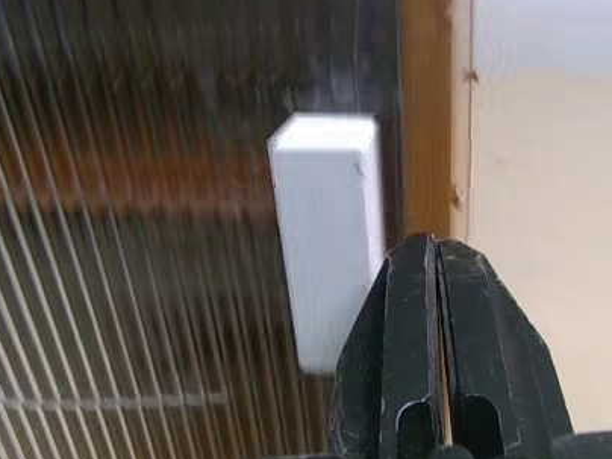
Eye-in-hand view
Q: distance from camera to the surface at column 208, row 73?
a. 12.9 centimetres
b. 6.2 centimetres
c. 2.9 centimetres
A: a
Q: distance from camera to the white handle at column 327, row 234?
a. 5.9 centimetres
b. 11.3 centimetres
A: b
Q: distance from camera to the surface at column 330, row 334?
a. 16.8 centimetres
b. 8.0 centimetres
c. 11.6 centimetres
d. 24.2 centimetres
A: c
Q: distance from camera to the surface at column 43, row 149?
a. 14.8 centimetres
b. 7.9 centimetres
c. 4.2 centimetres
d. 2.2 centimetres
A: a
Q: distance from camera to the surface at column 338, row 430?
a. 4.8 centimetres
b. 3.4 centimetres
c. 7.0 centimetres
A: c
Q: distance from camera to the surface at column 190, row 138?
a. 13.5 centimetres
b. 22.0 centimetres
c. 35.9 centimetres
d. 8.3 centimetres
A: a
